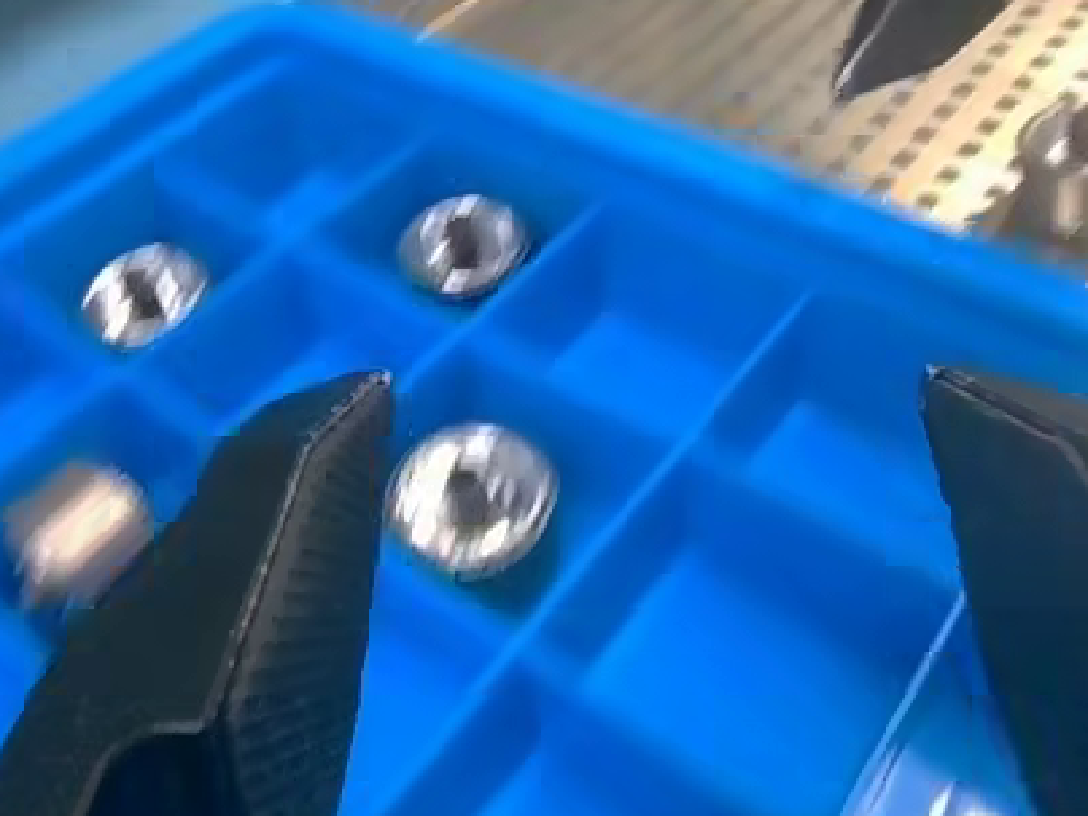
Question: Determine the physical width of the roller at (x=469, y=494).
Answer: Approximately 1.2 inches.

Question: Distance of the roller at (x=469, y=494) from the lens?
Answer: Approximately 8.4 inches.

